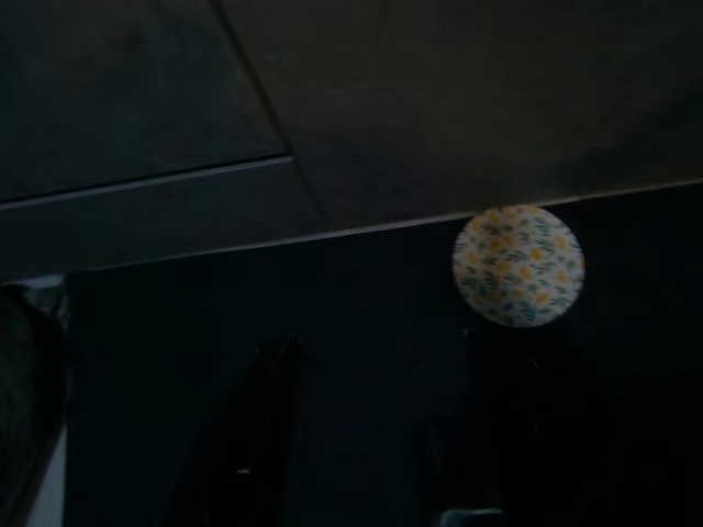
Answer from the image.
The z-distance from the camera to point (394,284) is 69.0 cm.
In terms of distance to the camera, between point (328,110) and point (188,206) the larger belongs to point (188,206).
Point (591,155) is at a depth of 46.7 cm.
The camera sees point (431,446) at a depth of 63.8 cm.
